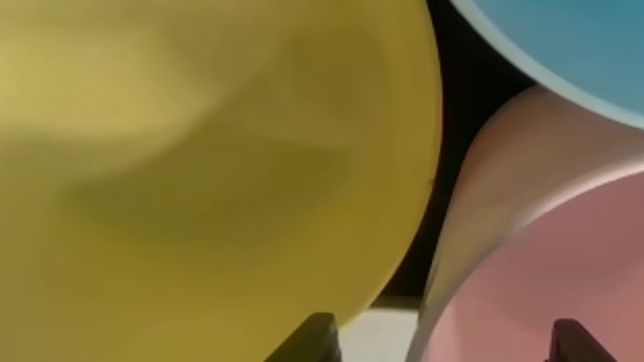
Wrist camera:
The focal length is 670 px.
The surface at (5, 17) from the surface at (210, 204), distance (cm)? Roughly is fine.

Roughly 6 centimetres in a straight line.

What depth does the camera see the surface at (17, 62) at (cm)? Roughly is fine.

17 centimetres or so.

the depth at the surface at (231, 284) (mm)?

Close to 157 millimetres.

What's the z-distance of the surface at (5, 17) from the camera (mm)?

Maybe 164 millimetres.

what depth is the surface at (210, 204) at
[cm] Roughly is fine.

About 17 centimetres.

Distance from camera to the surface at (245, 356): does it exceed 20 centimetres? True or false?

False

